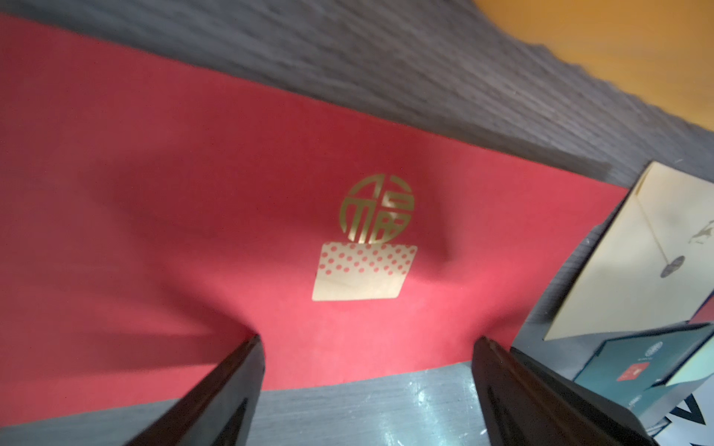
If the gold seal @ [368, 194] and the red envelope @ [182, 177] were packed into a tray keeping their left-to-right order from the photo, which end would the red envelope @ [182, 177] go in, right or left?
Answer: left
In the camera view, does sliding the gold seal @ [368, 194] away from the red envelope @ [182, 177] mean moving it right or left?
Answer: right
